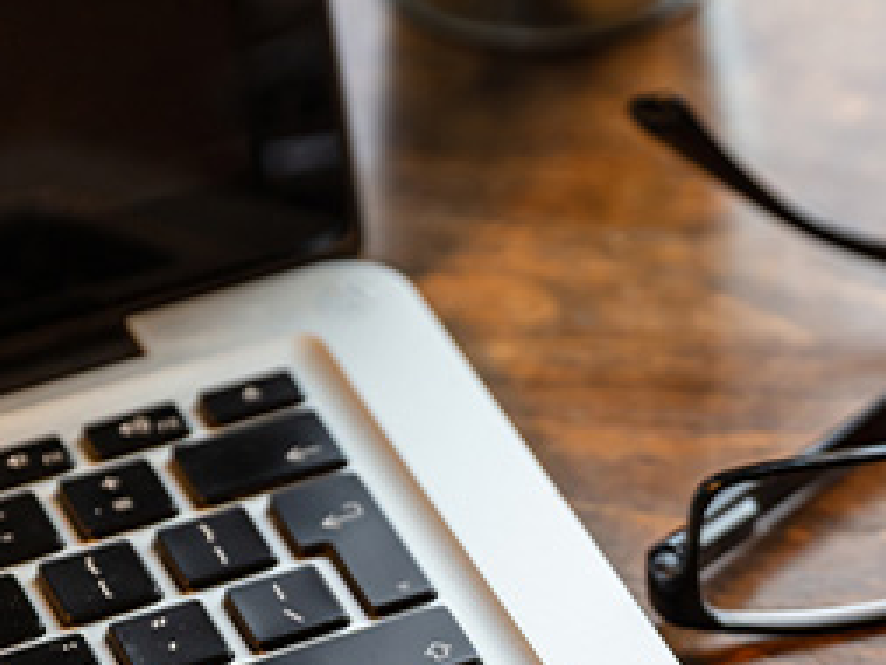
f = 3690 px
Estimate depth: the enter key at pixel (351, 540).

Roughly 582 mm from the viewpoint.

